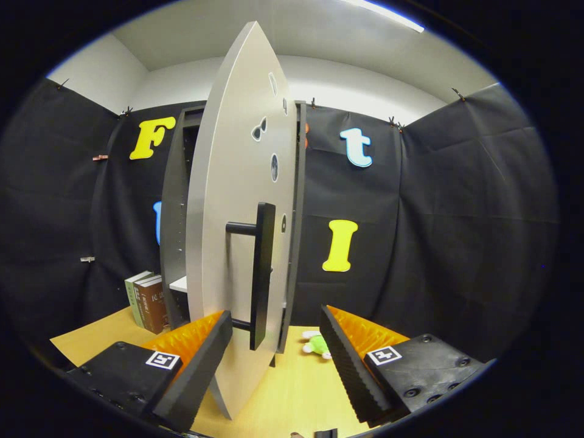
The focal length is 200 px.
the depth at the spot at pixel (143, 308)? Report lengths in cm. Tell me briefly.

The spot at pixel (143, 308) sits 53.0 cm from the camera.

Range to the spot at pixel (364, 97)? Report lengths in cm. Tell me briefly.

Along the camera's viewing axis, the spot at pixel (364, 97) is 104.8 cm out.

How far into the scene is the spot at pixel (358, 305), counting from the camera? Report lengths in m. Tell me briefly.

The spot at pixel (358, 305) lies at roughly 1.030 m from the camera.

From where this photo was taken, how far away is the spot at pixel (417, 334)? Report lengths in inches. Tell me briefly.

The z-distance from the camera to the spot at pixel (417, 334) is 29.1 in.

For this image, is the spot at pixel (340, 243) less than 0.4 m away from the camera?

no

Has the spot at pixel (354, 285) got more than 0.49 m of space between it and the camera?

yes

